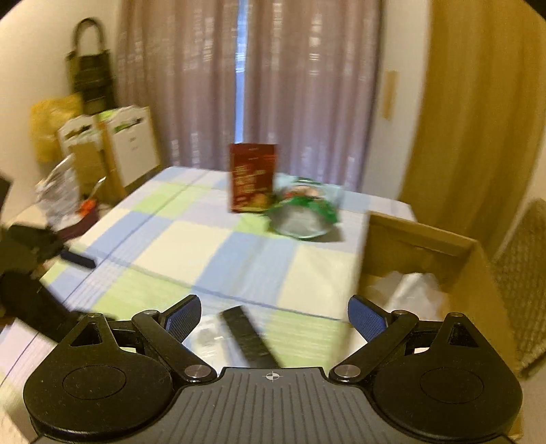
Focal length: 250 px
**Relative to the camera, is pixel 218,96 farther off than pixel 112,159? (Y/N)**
Y

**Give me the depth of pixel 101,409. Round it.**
3 centimeters

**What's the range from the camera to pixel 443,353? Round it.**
5 centimeters

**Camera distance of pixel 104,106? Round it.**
146 centimeters

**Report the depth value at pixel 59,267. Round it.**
39 centimeters

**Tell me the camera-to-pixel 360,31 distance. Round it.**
96 centimeters

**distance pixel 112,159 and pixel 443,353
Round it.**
128 centimeters

